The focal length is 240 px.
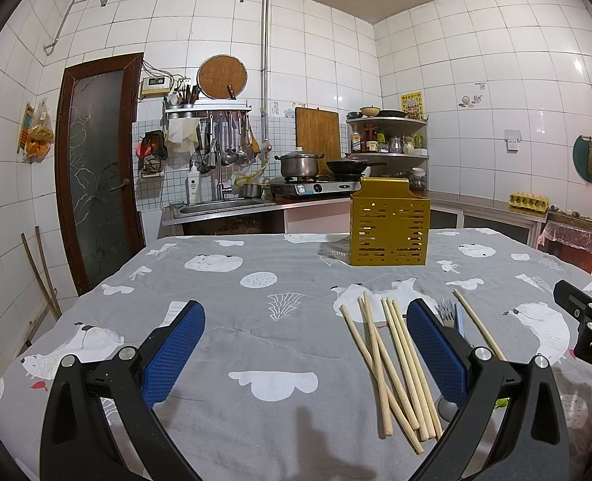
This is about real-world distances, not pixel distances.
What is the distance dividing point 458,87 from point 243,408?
2.354 meters

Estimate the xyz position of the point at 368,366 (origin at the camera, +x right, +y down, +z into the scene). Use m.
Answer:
(0.069, 0.122, 0.206)

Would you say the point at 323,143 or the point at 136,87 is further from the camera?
the point at 323,143

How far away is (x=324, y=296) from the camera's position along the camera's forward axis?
0.350 meters

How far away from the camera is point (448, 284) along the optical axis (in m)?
0.343

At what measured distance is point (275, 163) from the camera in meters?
1.745

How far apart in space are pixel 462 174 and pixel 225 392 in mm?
2155

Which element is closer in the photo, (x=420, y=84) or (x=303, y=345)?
(x=303, y=345)

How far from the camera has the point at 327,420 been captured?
0.151 metres

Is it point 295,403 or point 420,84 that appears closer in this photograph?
point 295,403

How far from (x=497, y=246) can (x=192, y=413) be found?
2.310 feet

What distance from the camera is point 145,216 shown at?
1.388 meters

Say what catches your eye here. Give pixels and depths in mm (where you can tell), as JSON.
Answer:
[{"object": "sink counter", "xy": [225, 207]}, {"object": "brown door", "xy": [94, 172]}, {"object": "yellow slotted utensil holder", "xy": [388, 232], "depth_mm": 428}, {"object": "pot", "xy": [300, 166], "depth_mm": 1455}]

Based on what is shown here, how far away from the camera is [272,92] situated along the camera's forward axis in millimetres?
1614

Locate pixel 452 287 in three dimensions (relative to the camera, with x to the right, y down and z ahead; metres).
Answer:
(0.253, 0.078, 0.334)

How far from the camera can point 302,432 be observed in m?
0.142

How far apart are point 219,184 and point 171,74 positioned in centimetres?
87.9

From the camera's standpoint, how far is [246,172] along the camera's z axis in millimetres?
1638
